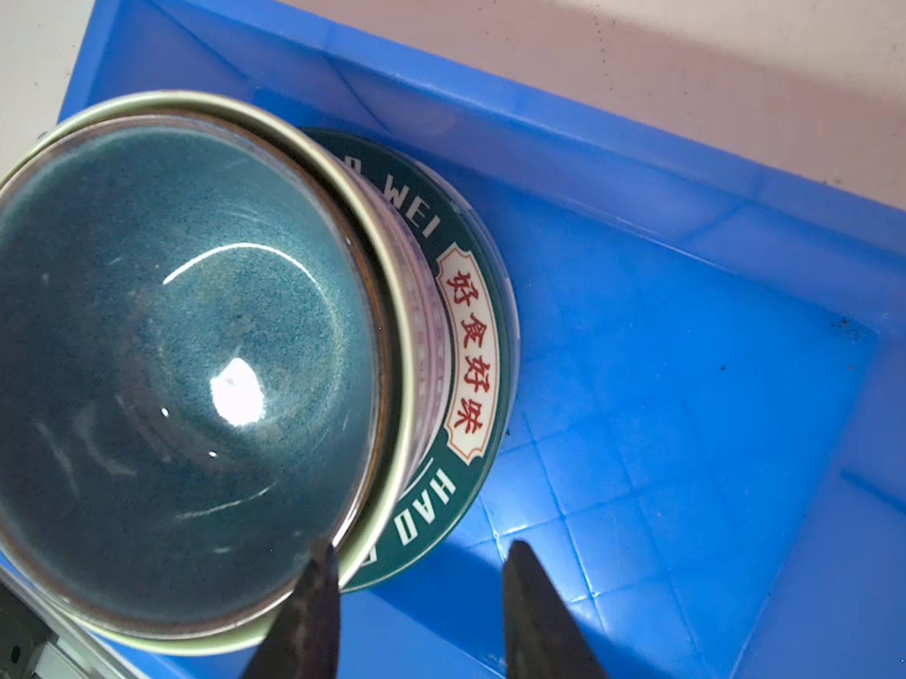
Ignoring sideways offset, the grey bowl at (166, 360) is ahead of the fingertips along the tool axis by 0.11 metres.
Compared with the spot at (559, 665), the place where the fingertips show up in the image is higher.
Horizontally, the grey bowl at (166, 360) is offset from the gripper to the left.
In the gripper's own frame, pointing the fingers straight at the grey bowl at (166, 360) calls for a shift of 0.10 metres left and 0.03 metres down.
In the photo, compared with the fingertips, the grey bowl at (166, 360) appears higher.
